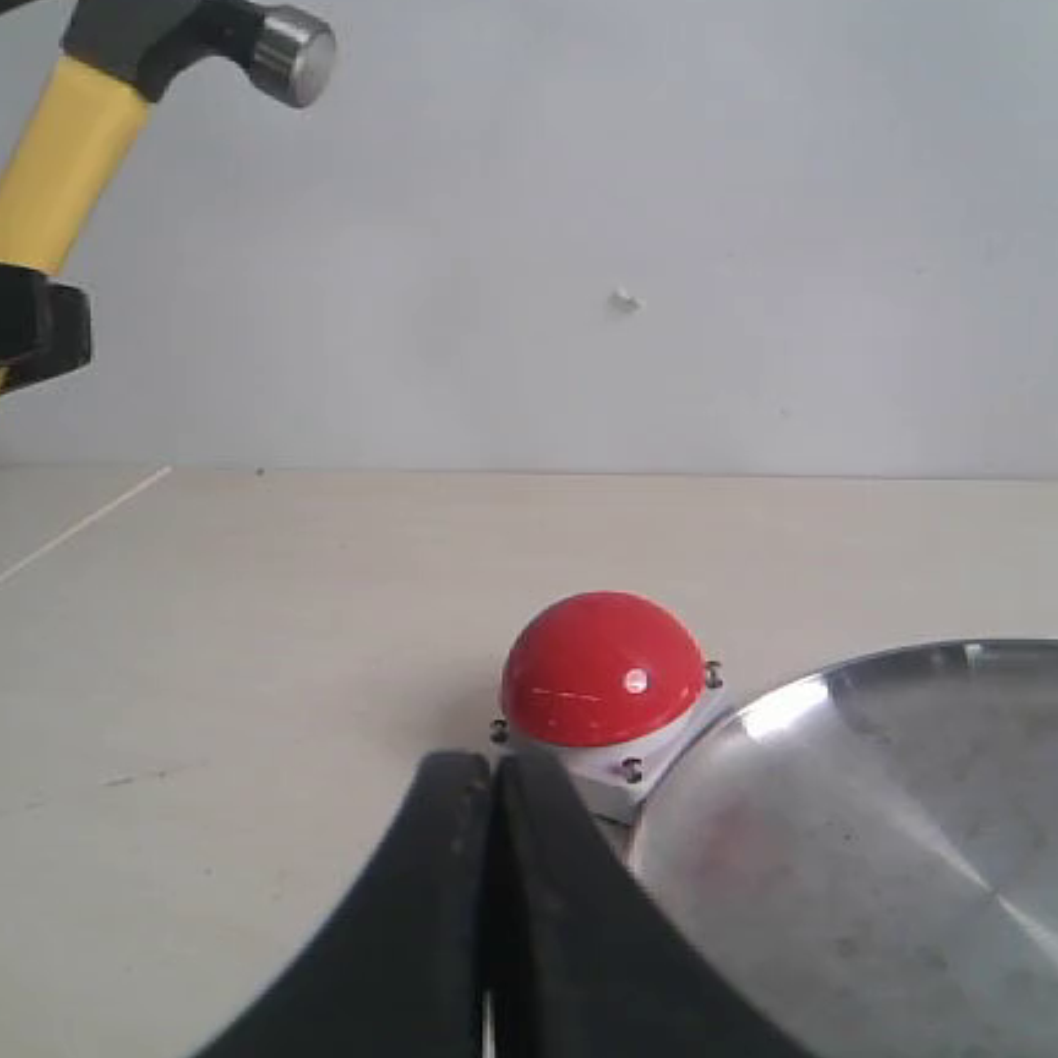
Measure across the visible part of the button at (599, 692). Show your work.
Actual span ≈ 8.7 cm
Opposite edges: (530, 626), (672, 761)
Span in the image = sqrt((672 - 530)^2 + (761 - 626)^2) = 196 px
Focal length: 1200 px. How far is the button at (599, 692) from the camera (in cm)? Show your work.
Depth = focal length * actual span / span in the image = 1200 * 8.7 / 196 = 53.3 cm
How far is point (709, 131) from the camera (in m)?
0.691
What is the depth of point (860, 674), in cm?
58.2
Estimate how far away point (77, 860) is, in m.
0.606
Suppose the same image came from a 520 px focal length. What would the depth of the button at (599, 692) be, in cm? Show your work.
Depth = focal length * actual span / span in the image = 520 * 8.7 / 196 = 23.1 cm
